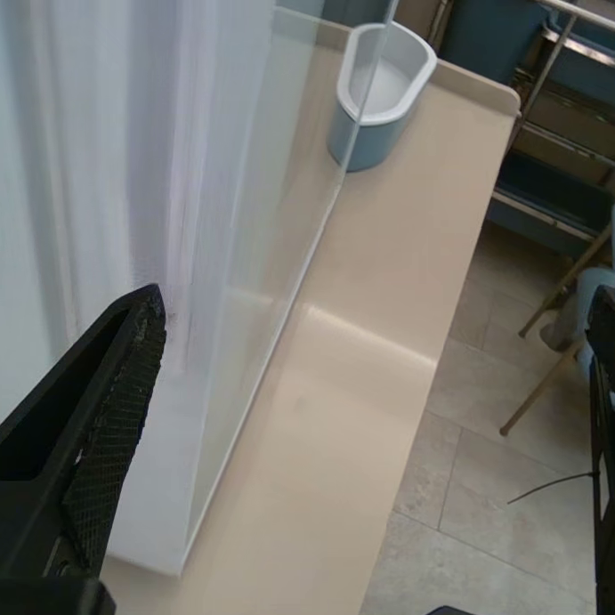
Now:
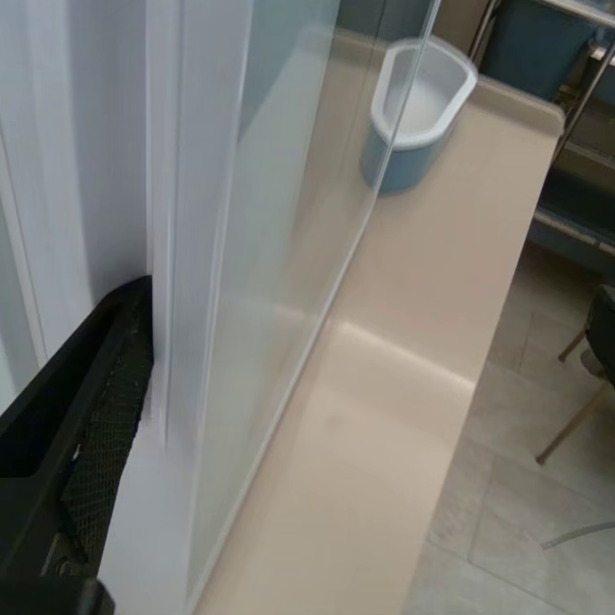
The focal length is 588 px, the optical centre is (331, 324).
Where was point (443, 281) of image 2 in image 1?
[410, 253]
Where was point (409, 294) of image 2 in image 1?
[379, 265]
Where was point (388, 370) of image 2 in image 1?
[361, 335]
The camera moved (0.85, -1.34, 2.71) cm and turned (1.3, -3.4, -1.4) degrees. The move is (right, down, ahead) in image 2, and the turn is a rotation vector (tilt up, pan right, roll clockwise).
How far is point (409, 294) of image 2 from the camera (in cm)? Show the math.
Match in image 1: (379, 265)
Lens distortion: small
Corrected for the turn = (379, 265) rotated by (-1.3, 3.4, 1.4) degrees = (415, 280)
Parallax in y = 280 - 294 = -14 px
Pixels from centre = 280 - 324 = -44 px
Depth = (focal length × move down - pixels from centre × move ahead) / parallax = (588 × (-1.34) - (-44) × 2.71) / (-14) = (-787.92 - (-119.24)) / (-14) = -668.68 / (-14) = 47.8 cm
